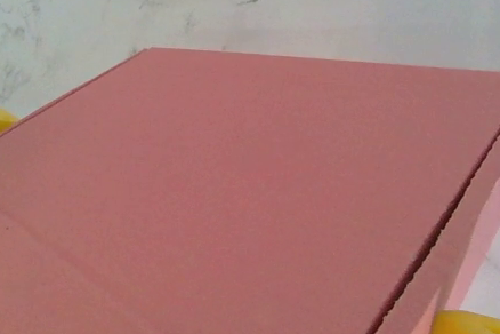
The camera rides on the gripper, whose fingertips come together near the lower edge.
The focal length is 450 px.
**Question:** How far off is the paper box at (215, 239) from the hand's fingertips in cm? Digits only.
**Answer:** 2.8

